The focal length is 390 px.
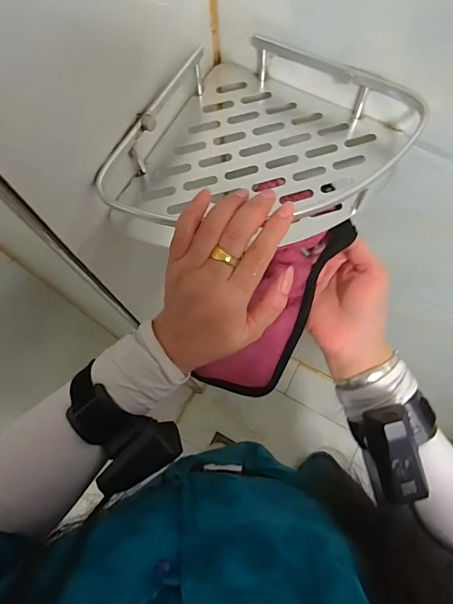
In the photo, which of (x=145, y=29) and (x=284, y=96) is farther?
(x=284, y=96)

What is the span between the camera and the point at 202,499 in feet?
1.01

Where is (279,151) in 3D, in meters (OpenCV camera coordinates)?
(0.051, -0.146, 0.358)

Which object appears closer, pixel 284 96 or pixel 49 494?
pixel 49 494

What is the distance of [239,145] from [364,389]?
0.25 m

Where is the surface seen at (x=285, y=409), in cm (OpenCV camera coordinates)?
(21.3, 37.5, 142.5)

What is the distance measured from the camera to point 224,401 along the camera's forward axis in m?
1.44

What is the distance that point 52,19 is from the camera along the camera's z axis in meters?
0.21

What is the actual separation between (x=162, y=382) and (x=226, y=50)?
0.33 m

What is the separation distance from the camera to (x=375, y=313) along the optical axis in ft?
1.10

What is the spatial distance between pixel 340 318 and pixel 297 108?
0.21 metres

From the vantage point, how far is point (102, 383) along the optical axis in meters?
0.33

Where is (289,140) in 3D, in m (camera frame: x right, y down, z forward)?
(0.061, -0.157, 0.360)

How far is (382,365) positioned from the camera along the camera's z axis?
0.34 m

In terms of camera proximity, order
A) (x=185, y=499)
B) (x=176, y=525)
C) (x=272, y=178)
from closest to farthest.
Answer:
(x=176, y=525)
(x=185, y=499)
(x=272, y=178)

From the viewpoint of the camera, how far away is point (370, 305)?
0.33 m

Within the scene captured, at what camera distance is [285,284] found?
0.29m

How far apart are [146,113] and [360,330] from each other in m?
0.26

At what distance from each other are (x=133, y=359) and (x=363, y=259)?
213mm

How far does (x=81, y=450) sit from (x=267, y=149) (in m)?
0.31

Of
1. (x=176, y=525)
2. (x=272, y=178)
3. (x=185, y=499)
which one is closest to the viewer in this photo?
(x=176, y=525)

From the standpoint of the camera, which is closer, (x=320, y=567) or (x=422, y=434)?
(x=320, y=567)

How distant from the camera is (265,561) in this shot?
9.49 inches
